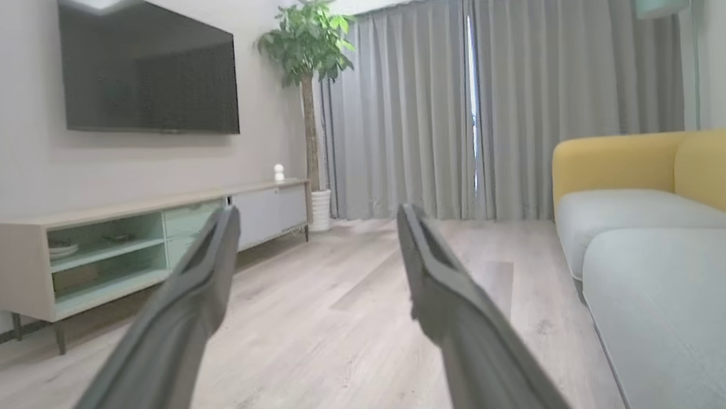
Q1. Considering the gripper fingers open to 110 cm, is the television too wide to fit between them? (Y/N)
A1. N

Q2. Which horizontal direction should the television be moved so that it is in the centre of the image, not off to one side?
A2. right

